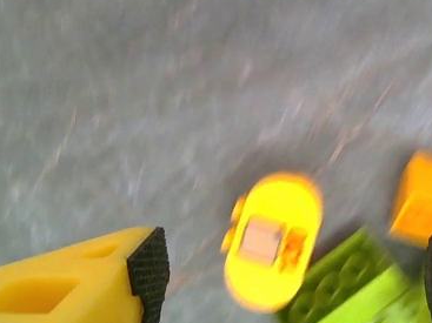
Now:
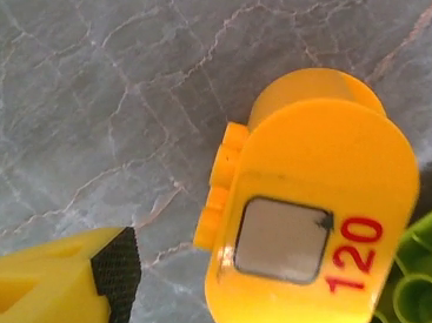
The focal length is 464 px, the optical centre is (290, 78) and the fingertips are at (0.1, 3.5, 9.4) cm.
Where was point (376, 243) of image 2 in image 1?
[304, 240]
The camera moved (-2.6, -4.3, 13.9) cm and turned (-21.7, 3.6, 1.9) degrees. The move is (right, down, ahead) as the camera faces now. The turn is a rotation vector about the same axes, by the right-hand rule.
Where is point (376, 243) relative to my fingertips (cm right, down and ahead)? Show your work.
Match in image 1: (304, 240)
Lens distortion: small
Corrected for the turn = (304, 240) rotated by (21.7, -3.6, -1.9) degrees = (277, 58)
Parallax in y = 58 - 243 = -185 px
Pixels from centre = 58 - 78 = -20 px
Depth = (focal length · move down - pixels from centre · move ahead) / parallax = (464 · (-4.3) - (-20) · 13.9) / (-185) = (-1995.2 - (-278)) / (-185) = -1717.2 / (-185) = 9.3 cm
Right of the camera = (x - centre x) · depth / focal length = (376 - 290) · 9.3 / 464 = 1.7 cm
Down from the camera = (y - centre y) · depth / focal length = (243 - 78) · 9.3 / 464 = 3.3 cm
Offset = (right, down, depth) - fingertips = (1.7, 3.3, 9.3) - (0.1, 3.5, 9.4) = (1.6, -0.2, -0.1) cm
Between the fingers? yes
